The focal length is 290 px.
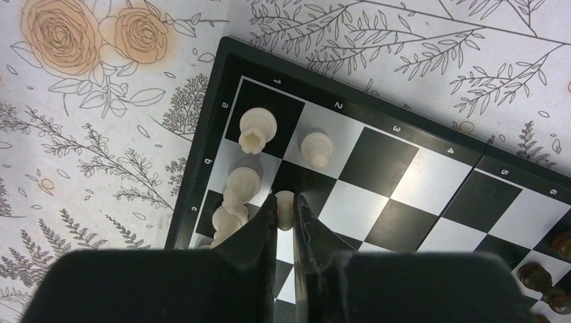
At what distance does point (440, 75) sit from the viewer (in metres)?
0.149

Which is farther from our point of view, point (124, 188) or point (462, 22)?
point (124, 188)

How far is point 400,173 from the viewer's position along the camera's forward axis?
154 mm

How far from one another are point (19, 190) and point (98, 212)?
1.94 inches

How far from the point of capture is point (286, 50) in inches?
5.76

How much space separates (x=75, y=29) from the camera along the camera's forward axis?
0.144 metres

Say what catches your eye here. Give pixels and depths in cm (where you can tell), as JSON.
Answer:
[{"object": "small cream pawn", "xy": [285, 208], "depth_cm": 11.7}, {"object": "rook", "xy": [258, 130]}]

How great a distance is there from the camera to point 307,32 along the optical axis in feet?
0.468

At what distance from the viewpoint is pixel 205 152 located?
15.1 cm

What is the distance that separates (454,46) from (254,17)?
100 millimetres

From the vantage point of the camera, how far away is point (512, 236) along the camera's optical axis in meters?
0.169

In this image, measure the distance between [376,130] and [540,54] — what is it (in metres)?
0.090

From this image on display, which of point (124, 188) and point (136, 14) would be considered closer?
point (136, 14)

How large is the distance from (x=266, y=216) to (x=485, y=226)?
0.447 feet

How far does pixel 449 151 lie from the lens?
14.9 centimetres

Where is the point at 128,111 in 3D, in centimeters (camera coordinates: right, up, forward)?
(-8.9, 3.0, 16.1)

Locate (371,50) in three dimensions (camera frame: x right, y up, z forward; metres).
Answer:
(0.042, 0.057, 0.145)

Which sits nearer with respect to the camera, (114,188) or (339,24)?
(339,24)
